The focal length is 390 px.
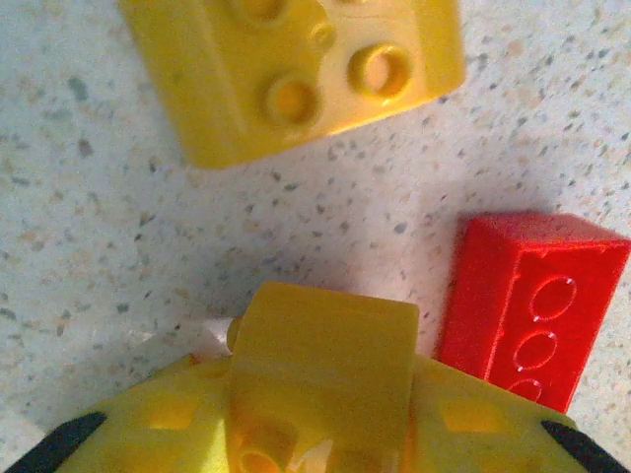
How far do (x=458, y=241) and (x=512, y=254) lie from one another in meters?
0.022

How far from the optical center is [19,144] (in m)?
0.077

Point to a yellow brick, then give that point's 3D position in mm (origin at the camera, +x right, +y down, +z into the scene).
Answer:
(320, 340), at (1, 19, 70)

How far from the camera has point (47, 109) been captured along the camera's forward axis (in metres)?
0.076

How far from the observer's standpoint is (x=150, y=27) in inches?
2.51

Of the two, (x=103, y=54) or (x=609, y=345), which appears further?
(x=609, y=345)

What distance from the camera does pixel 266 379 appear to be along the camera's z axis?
7.3 centimetres

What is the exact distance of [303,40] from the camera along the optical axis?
0.061 meters

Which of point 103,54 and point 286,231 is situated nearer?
point 103,54

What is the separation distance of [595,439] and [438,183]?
14.8cm

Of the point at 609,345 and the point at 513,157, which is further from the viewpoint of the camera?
the point at 609,345

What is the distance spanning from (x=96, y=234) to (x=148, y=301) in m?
0.021

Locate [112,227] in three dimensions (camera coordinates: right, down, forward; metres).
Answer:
(-0.046, -0.002, 0.087)

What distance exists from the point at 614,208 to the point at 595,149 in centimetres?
2.2

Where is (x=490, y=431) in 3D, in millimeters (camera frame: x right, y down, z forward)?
(28, 31, 61)

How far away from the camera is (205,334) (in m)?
0.104

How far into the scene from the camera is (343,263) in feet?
0.339

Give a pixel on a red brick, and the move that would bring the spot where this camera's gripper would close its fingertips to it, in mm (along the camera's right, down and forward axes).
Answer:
(532,305), offset (52, -17, 1)

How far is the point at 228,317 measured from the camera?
0.338 ft
